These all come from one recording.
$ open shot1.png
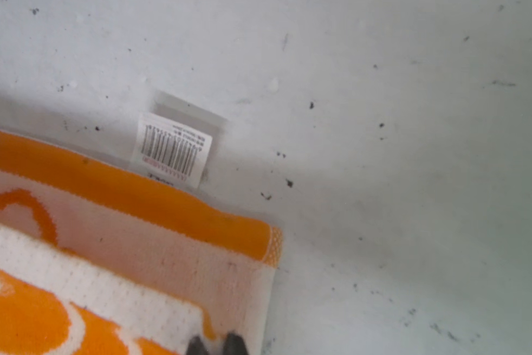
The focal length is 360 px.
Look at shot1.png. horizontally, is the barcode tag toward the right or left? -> left
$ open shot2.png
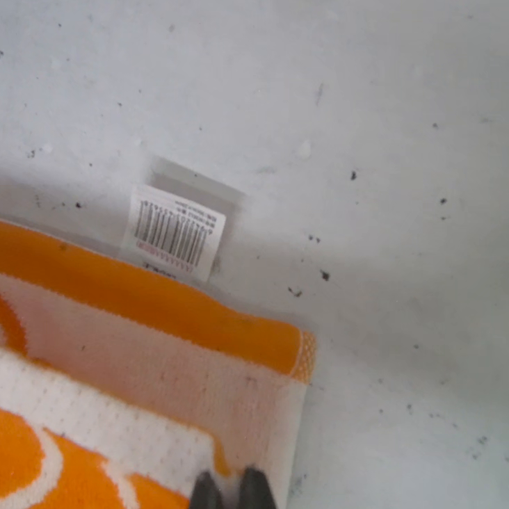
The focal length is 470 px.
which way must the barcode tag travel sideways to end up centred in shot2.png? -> right
